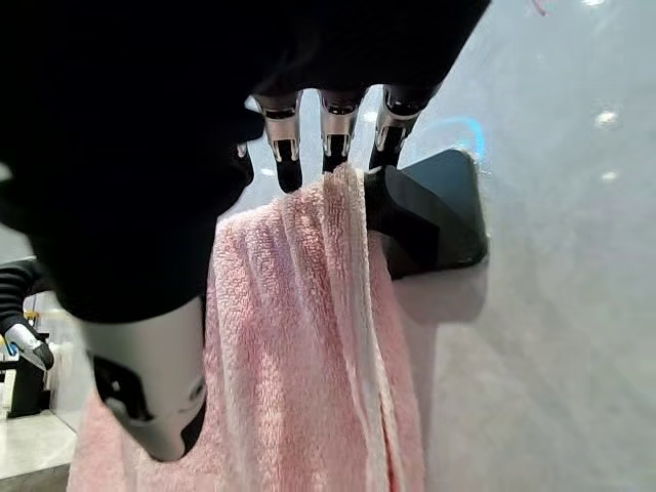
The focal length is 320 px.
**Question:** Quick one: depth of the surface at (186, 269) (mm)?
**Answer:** ~65 mm.

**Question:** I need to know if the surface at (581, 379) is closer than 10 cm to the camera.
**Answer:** Nope.

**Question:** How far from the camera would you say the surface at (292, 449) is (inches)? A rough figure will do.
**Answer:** ~7 in.

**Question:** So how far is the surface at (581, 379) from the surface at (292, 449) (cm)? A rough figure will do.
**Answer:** ~15 cm.

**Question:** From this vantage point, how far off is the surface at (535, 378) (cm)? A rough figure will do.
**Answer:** ~17 cm.

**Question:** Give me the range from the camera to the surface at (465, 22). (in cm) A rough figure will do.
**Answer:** ~9 cm.

